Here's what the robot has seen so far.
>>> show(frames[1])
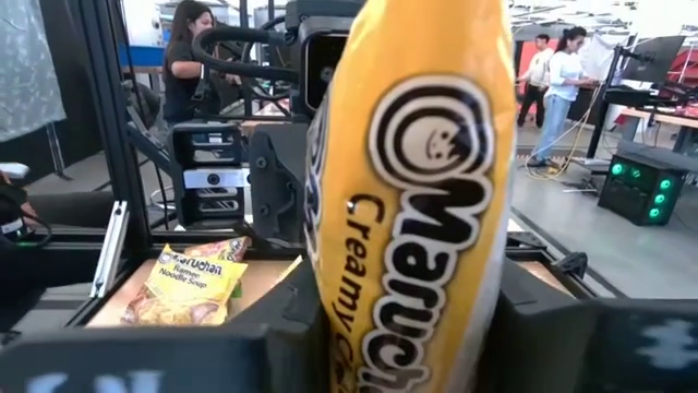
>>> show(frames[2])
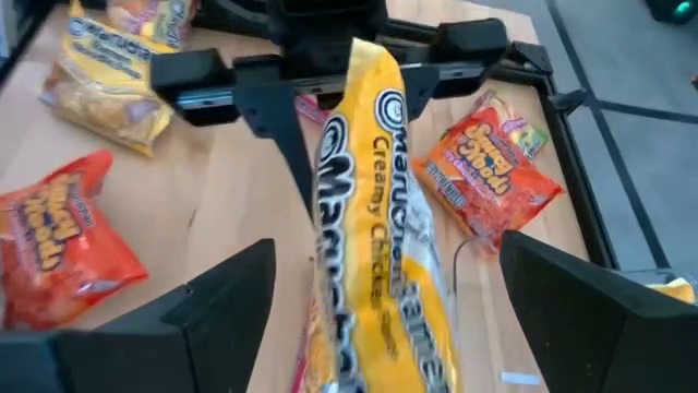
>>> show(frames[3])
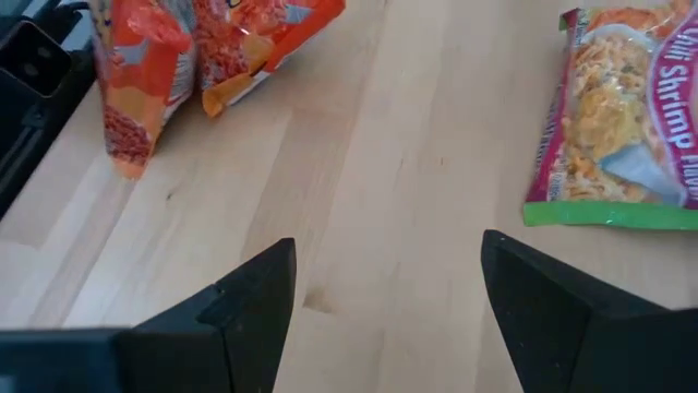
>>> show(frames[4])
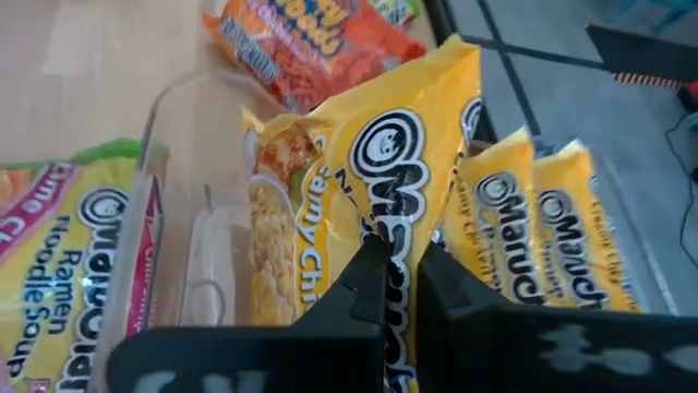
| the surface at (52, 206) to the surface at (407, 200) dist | 15.8 centimetres. |
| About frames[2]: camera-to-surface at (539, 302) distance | 8.7 centimetres. |
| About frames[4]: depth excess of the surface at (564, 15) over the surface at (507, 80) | 45.2 centimetres. |
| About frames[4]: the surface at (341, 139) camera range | 10.2 centimetres. |
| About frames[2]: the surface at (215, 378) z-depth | 6.8 centimetres. |
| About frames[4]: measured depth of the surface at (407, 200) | 8.9 centimetres. |
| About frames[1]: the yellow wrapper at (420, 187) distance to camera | 5.6 centimetres. |
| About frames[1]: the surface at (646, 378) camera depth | 3.9 centimetres. |
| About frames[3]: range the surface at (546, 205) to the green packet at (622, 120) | 5.3 centimetres. |
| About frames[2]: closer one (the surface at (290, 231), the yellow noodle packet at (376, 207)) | The yellow noodle packet at (376, 207). |
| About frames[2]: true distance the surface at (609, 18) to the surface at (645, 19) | 31.3 centimetres. |
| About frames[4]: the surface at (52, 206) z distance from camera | 15.3 centimetres. |
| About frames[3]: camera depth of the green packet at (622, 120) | 16.9 centimetres. |
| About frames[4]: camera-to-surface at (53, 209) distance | 15.3 centimetres. |
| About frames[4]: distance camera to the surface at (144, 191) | 16.1 centimetres. |
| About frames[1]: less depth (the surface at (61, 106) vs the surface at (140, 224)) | The surface at (140, 224). |
